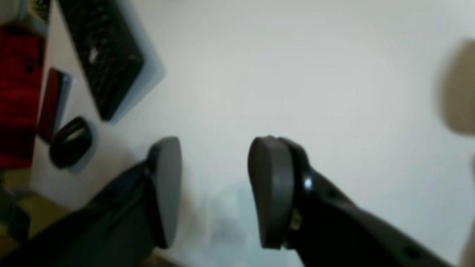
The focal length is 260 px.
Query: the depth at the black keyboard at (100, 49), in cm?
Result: about 37.9cm
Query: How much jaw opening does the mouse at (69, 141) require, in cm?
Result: about 5.7cm
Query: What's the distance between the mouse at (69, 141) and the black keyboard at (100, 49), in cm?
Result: about 15.3cm
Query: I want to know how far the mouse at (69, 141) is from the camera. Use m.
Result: about 0.419m
